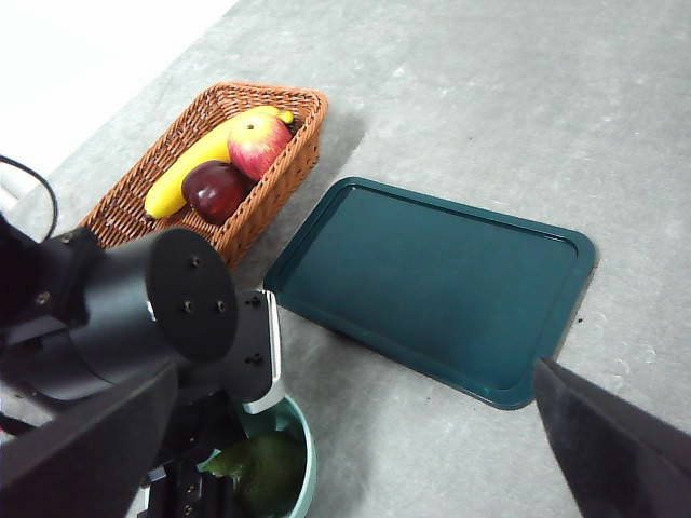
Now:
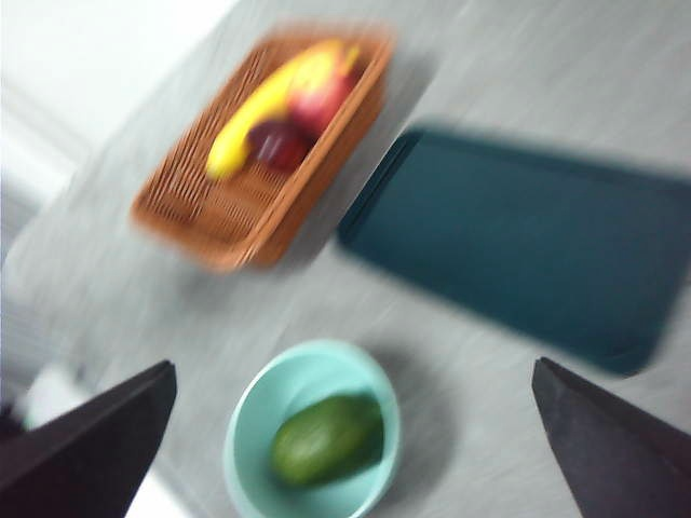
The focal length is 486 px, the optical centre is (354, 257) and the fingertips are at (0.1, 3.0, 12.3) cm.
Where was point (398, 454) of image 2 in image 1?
[314, 490]
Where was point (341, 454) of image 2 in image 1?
[263, 501]
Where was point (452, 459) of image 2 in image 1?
[365, 492]
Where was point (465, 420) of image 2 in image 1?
[376, 455]
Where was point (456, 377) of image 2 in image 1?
[369, 415]
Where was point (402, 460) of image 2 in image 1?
[318, 496]
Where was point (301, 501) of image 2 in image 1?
out of view
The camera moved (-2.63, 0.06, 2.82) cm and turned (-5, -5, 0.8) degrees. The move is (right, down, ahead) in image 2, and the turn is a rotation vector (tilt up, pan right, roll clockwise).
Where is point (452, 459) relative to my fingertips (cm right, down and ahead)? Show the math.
Match in image 1: (365, 492)
Lens distortion: small
Corrected for the turn = (365, 492) rotated by (5, 5, -0.8) degrees = (409, 442)
Disparity in x = 409 - 452 = -43 px
Pixels from centre = 409 - 354 = 55 px
Depth = (focal length * move right - pixels from centre * move ahead) / disparity = (486 * (-2.63) - 55 * 2.82) / (-43) = (-1278.18 - 155.1) / (-43) = -1433.28 / (-43) = 33.3 cm
Right of the camera = (x - centre x) * depth / focal length = (452 - 354) * 33.3 / 486 = 6.7 cm
Down from the camera = (y - centre y) * depth / focal length = (459 - 257) * 33.3 / 486 = 13.8 cm
Offset = (right, down, depth) - fingertips = (6.7, 13.8, 33.3) - (0.1, 3.0, 12.3) = (6.6, 10.8, 21.0) cm
If I closed now, would that point be between the fingertips? no
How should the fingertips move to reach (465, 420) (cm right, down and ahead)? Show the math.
Match in image 1: (376, 455)
Lens distortion: small
Corrected for the turn = (376, 455) rotated by (5, 5, -0.8) degrees = (420, 408)
Disparity in x = 420 - 465 = -45 px
Pixels from centre = 420 - 354 = 66 px
Depth = (focal length * move right - pixels from centre * move ahead) / disparity = (486 * (-2.63) - 66 * 2.82) / (-45) = (-1278.18 - 186.12) / (-45) = -1464.3 / (-45) = 32.5 cm
Right of the camera = (x - centre x) * depth / focal length = (465 - 354) * 32.5 / 486 = 7.4 cm
Down from the camera = (y - centre y) * depth / focal length = (420 - 257) * 32.5 / 486 = 10.9 cm
Offset = (right, down, depth) - fingertips = (7.4, 10.9, 32.5) - (0.1, 3.0, 12.3) = (7.3, 7.9, 20.2) cm
If I closed now, would that point be between the fingertips? no
